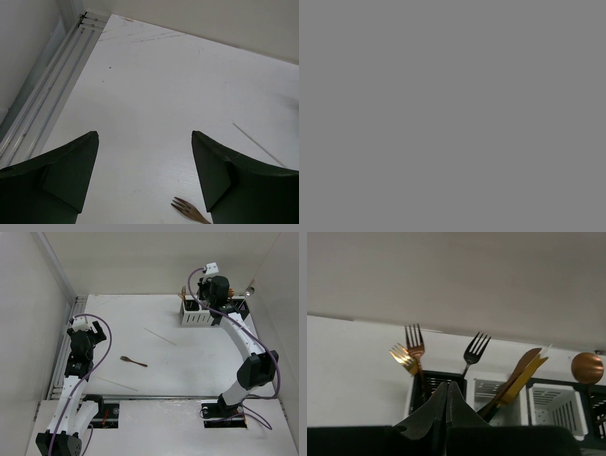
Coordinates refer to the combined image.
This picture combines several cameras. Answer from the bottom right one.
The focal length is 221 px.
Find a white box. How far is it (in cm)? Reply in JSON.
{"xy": [489, 390], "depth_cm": 39.2}
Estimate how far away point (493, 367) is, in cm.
51.9
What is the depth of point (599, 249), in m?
0.336
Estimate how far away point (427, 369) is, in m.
0.502
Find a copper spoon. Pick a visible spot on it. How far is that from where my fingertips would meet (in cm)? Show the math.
Where the fingertips would meet: at (449, 387), depth ≈ 14.9 cm
Copper spoon: at (587, 368), depth ≈ 33.6 cm
Ahead = object depth - fingertip depth = 33.6 - 14.9 = 18.7 cm
Right of the fingertips ≈ 20.6 cm
Down from the fingertips ≈ -0.4 cm
Distance = √(ahead² + right² + down²) = √(18.7² + 20.6² + (-0.4)²) = 27.8 cm
